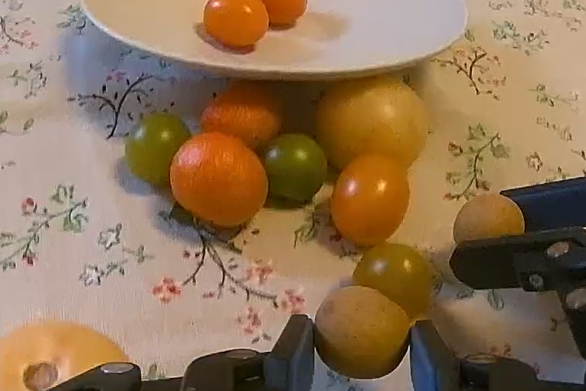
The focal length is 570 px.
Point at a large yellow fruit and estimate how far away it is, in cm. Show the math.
Pixel: (371, 113)
Endpoints: (316, 124), (427, 119)
Size in the image = sqrt((427 - 316)^2 + (124 - 119)^2) = 111 px
Real size: about 4.8 cm
Distance from the camera = focal length * real size / size in the image = 570 * 4.8 / 111 = 24.6 cm
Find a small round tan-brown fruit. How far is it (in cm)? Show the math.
Pixel: (362, 327)
Endpoints: (340, 373), (381, 292)
Size in the image = sqrt((381 - 340)^2 + (373 - 292)^2) = 91 px
Real size: about 2.5 cm
Distance from the camera = focal length * real size / size in the image = 570 * 2.5 / 91 = 15.7 cm
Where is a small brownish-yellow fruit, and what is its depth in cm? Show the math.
Pixel: (486, 217)
Endpoints: (454, 222), (520, 211)
Size in the image = sqrt((520 - 454)^2 + (222 - 211)^2) = 67 px
Real size: about 2.4 cm
Distance from the camera = focal length * real size / size in the image = 570 * 2.4 / 67 = 20.4 cm
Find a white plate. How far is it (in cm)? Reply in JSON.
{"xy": [379, 13], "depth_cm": 32.7}
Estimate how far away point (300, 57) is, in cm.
29.9
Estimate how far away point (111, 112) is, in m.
0.252
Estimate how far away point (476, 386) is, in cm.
10.8
